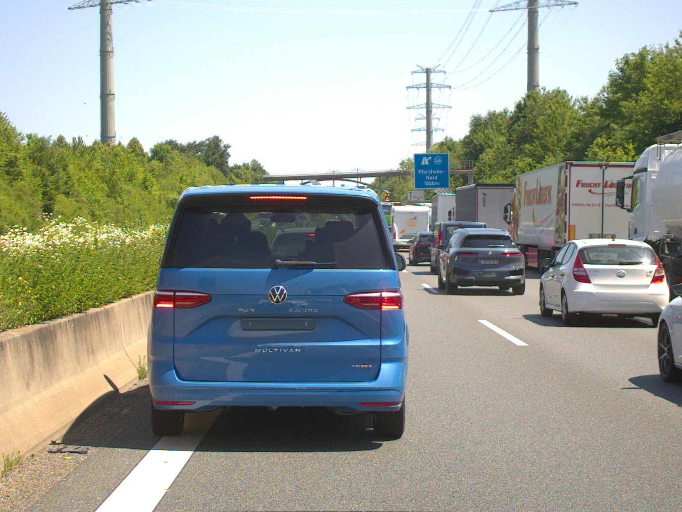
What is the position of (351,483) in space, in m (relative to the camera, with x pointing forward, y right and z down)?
(9.11, 0.07, 1.41)

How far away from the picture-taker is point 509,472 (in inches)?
374

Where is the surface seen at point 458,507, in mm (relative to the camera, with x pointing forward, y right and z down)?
(8265, 664, 1409)

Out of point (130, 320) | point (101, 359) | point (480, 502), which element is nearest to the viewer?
point (480, 502)

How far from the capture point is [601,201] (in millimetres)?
50146

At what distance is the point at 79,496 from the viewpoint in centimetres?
846

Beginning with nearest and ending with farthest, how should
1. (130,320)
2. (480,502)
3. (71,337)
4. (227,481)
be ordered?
(480,502), (227,481), (71,337), (130,320)

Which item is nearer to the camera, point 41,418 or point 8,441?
point 8,441

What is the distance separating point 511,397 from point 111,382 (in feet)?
12.5

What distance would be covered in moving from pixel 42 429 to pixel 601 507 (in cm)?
402

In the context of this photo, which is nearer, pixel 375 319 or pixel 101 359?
pixel 375 319

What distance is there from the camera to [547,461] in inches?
393

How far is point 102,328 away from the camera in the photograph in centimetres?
1316

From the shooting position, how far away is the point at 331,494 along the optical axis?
8.58 meters

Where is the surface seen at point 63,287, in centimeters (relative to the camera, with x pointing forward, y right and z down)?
(1164, -221, 25)

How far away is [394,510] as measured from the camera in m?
8.08

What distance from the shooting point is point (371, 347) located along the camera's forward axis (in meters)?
10.1

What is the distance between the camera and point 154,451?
10189mm

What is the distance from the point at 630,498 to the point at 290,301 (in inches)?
108

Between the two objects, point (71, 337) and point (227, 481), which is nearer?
point (227, 481)

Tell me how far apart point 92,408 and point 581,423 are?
157 inches

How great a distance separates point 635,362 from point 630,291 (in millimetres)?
6397

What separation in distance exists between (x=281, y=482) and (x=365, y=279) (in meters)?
1.70
